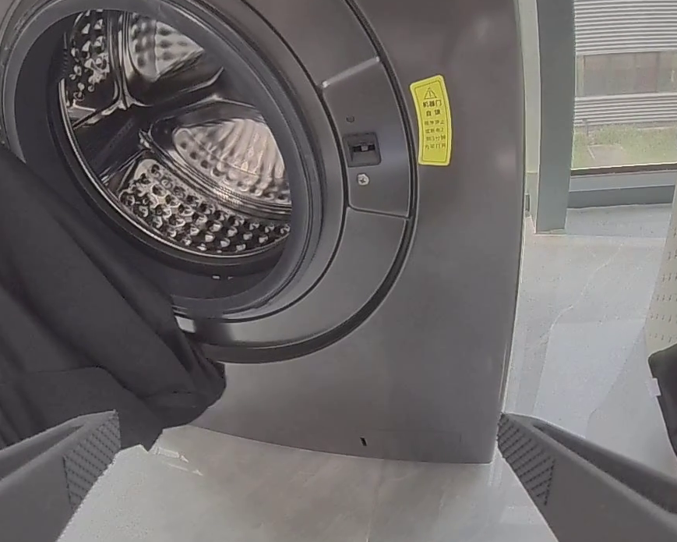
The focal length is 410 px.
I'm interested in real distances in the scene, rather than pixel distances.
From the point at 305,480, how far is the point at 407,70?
1.814ft

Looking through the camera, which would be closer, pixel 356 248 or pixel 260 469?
pixel 356 248

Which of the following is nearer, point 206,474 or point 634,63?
point 206,474

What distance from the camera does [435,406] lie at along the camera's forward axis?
1.407 feet

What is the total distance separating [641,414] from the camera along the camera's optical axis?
0.51 m

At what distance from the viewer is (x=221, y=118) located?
0.58 m

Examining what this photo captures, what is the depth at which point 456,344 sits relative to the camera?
13.84 inches

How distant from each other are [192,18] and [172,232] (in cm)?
32.9

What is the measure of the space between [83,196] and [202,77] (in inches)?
9.98

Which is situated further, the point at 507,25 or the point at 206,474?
the point at 206,474

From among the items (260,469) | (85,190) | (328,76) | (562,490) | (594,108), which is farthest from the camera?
(594,108)

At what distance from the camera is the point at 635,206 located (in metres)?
0.83

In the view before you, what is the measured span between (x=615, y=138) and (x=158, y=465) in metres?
1.15

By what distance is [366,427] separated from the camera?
1.613 feet

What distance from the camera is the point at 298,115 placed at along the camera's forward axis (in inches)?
9.55

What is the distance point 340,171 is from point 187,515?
56.1 cm

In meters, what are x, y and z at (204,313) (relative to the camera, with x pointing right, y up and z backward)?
(-0.141, -0.048, -0.418)

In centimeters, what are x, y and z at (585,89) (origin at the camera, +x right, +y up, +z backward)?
(55.4, 37.9, -76.3)

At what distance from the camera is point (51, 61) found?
0.940 feet

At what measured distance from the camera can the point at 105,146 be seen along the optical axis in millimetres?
488

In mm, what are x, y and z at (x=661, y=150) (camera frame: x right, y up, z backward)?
(775, 256, -795)

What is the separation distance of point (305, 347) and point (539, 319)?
18.89 inches

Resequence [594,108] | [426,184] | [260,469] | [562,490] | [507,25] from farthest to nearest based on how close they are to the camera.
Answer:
[594,108] → [260,469] → [426,184] → [507,25] → [562,490]
